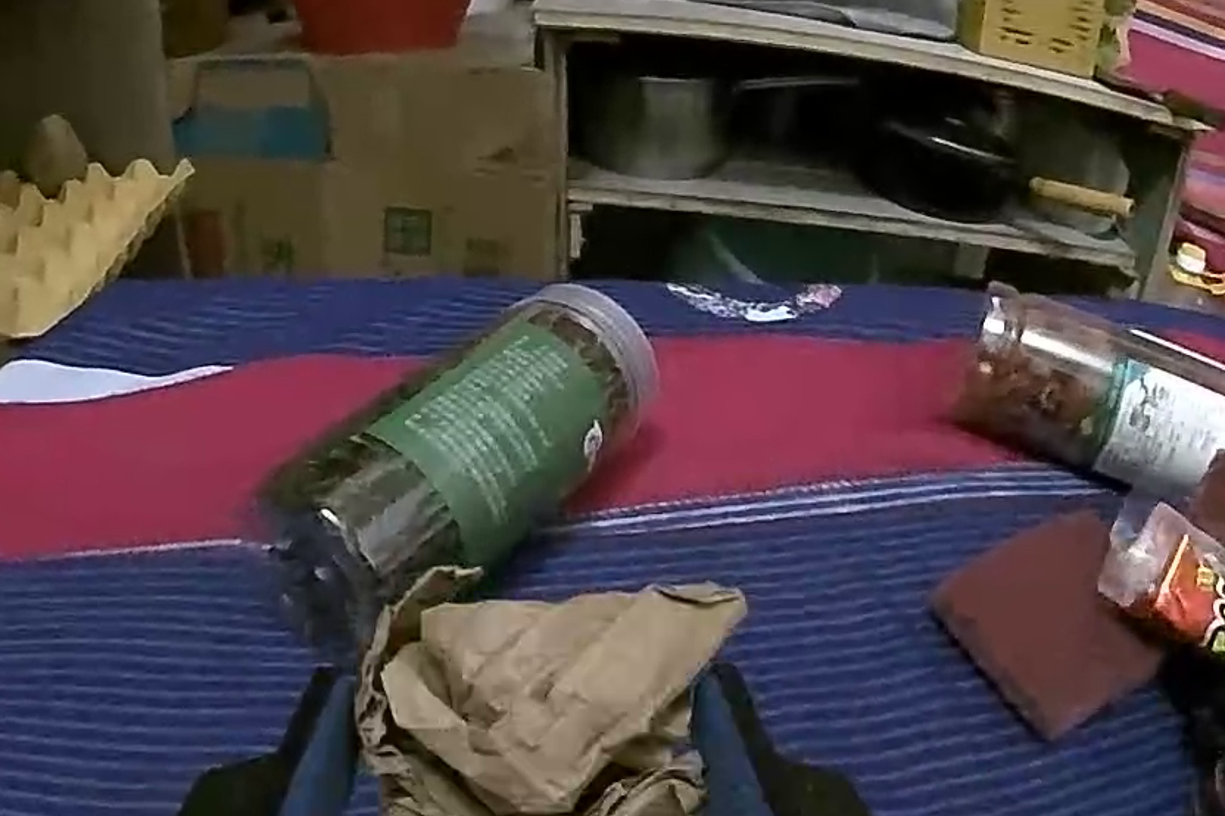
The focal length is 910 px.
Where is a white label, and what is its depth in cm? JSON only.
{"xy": [1171, 424], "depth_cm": 26.7}
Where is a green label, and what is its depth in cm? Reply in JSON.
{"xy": [501, 438], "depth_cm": 24.0}
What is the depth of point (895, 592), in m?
0.257
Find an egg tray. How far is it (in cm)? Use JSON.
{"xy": [9, 258], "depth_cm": 59.9}
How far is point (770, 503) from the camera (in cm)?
29.2
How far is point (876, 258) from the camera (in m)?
1.087
